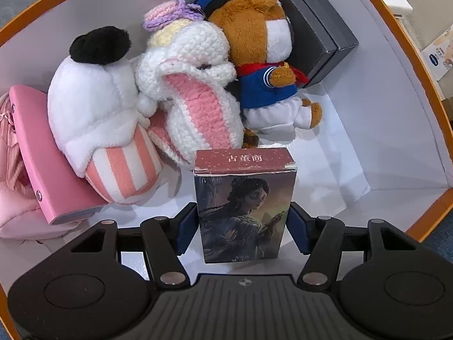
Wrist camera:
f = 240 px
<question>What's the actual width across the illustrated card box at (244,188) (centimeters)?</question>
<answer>4.7 cm.</answer>
